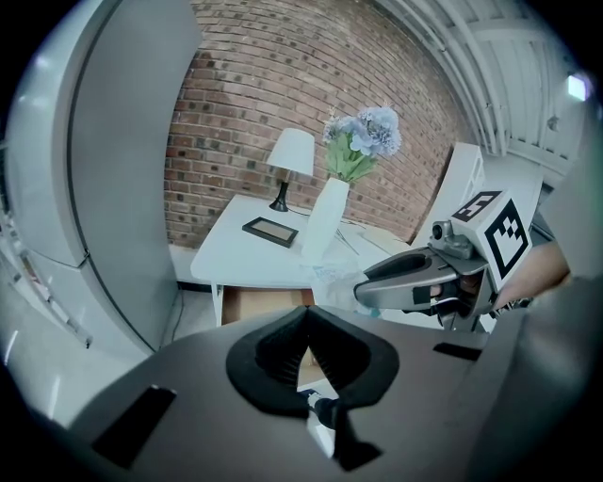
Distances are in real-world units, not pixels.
Tell me the distance between pixel <218, 278> and pixel <368, 200>. No need to be exact.
Just about 105 centimetres.

Find out if pixel <330, 198> is farther than 20 centimetres from the camera
True or false?
True.

Would you say pixel <189, 273> or pixel <218, 278> is farther from the camera?
Pixel <189, 273> is further away.

What distance is pixel <413, 302> from the camera at? No need to be exact.
11 centimetres from the camera.

Camera-to-pixel <341, 213> range? No need to be exact.
Roughly 32 centimetres from the viewpoint.

Depth to pixel <368, 200>, please. No need to be exact.
I'd say 98 centimetres.

So how far away from us is pixel <252, 131> in this picture? No need to be exact.
About 58 centimetres from the camera.

Kindly provide the distance between pixel <330, 198> and pixel <189, 273>. No need to be exact.
Roughly 102 centimetres in a straight line.

